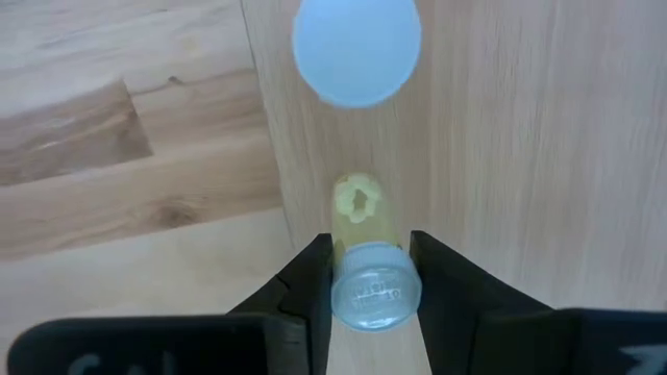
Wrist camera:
How far apart are the fingertips and the large white cap @ (376, 291)? Report lengths in cm.
Answer: 2.7 cm.
